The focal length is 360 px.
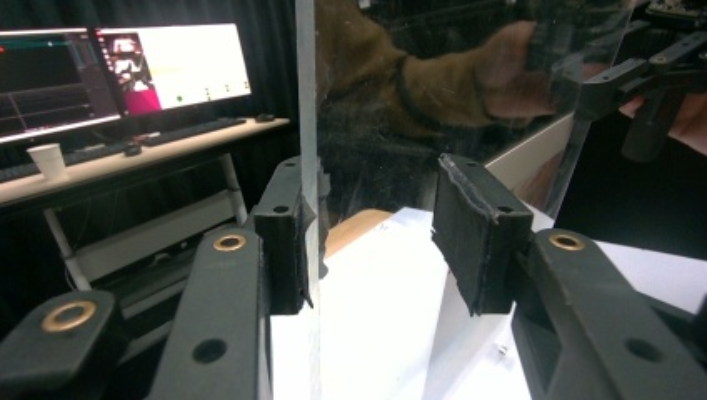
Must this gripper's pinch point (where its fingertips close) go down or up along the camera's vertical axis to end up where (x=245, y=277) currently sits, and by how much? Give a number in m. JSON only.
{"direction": "down", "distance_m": 0.019}

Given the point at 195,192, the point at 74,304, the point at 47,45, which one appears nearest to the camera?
the point at 74,304

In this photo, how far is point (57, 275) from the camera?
1.492m

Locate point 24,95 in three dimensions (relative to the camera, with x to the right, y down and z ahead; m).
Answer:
(-1.191, -0.377, 1.298)

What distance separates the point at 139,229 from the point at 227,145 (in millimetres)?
691

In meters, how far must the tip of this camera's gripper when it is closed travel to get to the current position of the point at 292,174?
0.023

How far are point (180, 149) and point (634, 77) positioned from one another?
4.324ft

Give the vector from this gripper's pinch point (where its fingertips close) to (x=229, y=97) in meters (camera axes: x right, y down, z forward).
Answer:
(-0.634, -0.514, 1.715)

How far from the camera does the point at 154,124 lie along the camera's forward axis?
5.295ft

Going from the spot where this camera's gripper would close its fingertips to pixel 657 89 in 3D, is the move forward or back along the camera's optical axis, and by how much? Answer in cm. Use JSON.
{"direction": "forward", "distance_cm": 10.9}

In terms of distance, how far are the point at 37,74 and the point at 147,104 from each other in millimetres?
364

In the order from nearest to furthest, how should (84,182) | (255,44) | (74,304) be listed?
(74,304)
(84,182)
(255,44)

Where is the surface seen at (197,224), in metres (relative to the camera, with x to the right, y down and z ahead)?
(-0.792, 0.121, 1.830)

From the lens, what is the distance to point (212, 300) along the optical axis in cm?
6.1

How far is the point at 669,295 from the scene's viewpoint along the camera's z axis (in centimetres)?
39.2

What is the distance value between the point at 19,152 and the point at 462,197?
5.825ft

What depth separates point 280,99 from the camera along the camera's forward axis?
96.10 inches

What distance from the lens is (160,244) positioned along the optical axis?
172.1 centimetres

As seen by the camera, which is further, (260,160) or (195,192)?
(260,160)

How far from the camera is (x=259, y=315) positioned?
2.30 inches

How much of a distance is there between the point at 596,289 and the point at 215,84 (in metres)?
1.935

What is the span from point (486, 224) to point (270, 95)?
2.471 metres

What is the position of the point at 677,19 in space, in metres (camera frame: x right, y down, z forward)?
(0.205, -0.115, 0.228)

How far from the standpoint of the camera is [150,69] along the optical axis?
5.086ft

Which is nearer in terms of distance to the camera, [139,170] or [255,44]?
[139,170]

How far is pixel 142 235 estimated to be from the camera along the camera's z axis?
5.432ft

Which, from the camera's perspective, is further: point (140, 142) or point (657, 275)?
point (140, 142)
